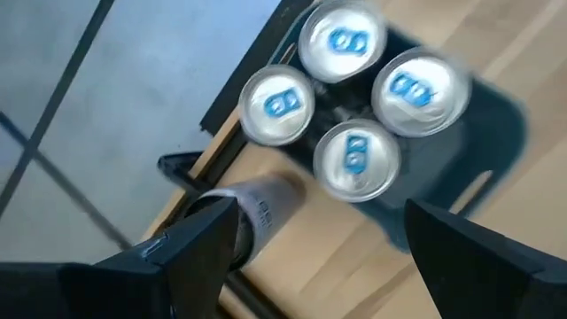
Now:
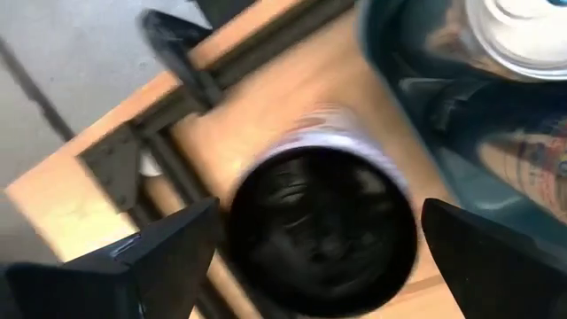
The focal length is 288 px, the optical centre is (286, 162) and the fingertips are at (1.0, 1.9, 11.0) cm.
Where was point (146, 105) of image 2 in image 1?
[170, 212]
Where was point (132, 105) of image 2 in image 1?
[163, 213]
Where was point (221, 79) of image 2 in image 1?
[209, 179]
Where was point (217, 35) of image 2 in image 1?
[202, 155]
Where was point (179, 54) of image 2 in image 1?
[180, 174]
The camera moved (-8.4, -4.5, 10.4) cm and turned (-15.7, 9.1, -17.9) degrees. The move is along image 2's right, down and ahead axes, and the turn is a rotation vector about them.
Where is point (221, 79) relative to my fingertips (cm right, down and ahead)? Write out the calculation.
Match in image 1: (209, 179)
Lens distortion: small
Without the rotation = (209, 179) rotated by (15.7, -9.1, 17.9) degrees = (165, 64)
Parallax in x = 165 − 221 = -56 px
Pixels from centre = 165 − 286 = -121 px
Depth = (focal length × move right − pixels from centre × move ahead) / parallax = (288 × (-8.4) − (-121) × 10.4) / (-56) = (-2419.2 − (-1258.4)) / (-56) = -1160.8 / (-56) = 20.7 cm
Right of the camera = (x − centre x) × depth / focal length = (221 − 286) × 20.7 / 288 = -4.7 cm
Down from the camera = (y − centre y) × depth / focal length = (79 − 162) × 20.7 / 288 = -6.0 cm
Offset = (right, down, depth) − fingertips = (-4.7, -6.0, 20.7) − (1.0, 1.9, 11.0) = (-5.7, -7.9, 9.7) cm
Between the fingers? no
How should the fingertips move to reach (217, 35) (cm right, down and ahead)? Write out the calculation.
Match in image 1: (202, 155)
Lens distortion: small
Without the rotation = (202, 155) rotated by (15.7, -9.1, 17.9) degrees = (163, 34)
Parallax in x = 163 − 217 = -54 px
Pixels from centre = 163 − 286 = -123 px
Depth = (focal length × move right − pixels from centre × move ahead) / parallax = (288 × (-8.4) − (-123) × 10.4) / (-54) = (-2419.2 − (-1279.2)) / (-54) = -1140 / (-54) = 21.1 cm
Right of the camera = (x − centre x) × depth / focal length = (217 − 286) × 21.1 / 288 = -5.1 cm
Down from the camera = (y − centre y) × depth / focal length = (35 − 162) × 21.1 / 288 = -9.3 cm
Offset = (right, down, depth) − fingertips = (-5.1, -9.3, 21.1) − (1.0, 1.9, 11.0) = (-6.1, -11.2, 10.1) cm
Between the fingers? no
